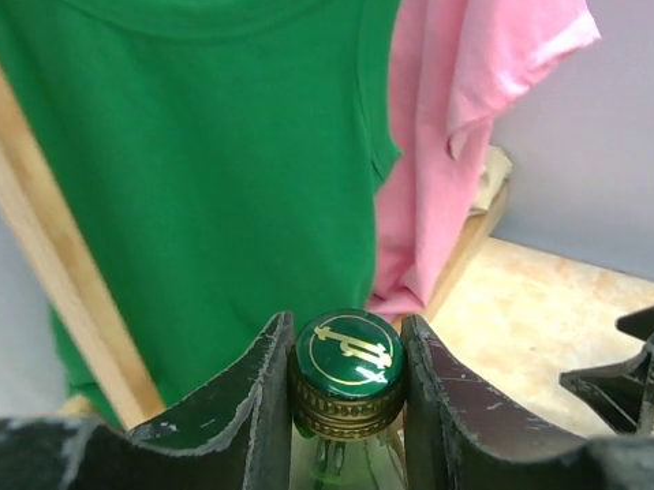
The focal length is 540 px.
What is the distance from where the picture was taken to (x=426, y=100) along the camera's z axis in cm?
42.0

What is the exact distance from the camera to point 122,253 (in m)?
0.379

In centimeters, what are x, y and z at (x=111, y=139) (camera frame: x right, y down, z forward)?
(-13.3, -6.5, 33.6)

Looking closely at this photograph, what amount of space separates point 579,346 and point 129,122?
486 millimetres

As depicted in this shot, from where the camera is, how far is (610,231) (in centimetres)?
68.8

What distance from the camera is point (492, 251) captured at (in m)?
0.695

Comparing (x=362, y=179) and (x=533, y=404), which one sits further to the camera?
(x=533, y=404)

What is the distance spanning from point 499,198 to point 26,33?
1.879 feet

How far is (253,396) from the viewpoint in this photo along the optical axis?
8.7cm

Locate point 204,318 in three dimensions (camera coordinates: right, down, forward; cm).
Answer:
(-10.3, 6.2, 45.1)

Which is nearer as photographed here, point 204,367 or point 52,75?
point 52,75

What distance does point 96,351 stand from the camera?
36.3 centimetres

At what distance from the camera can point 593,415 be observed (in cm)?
48.7

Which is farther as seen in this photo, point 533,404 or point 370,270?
point 533,404

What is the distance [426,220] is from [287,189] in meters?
0.166

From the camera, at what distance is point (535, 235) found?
75.5 centimetres

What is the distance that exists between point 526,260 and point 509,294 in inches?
2.87
